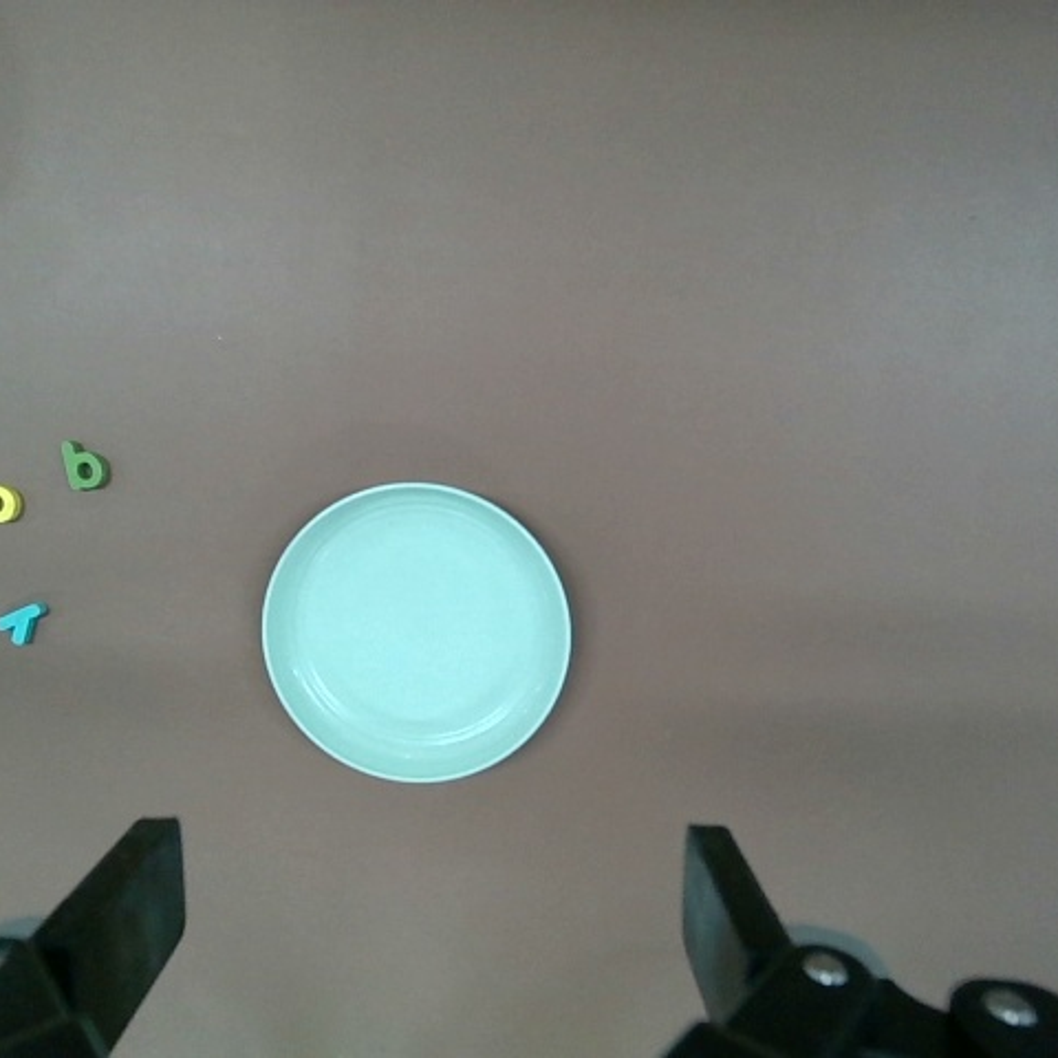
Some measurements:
(1) What's the pale mint-green plate's width?
Solution: about 20.0 centimetres
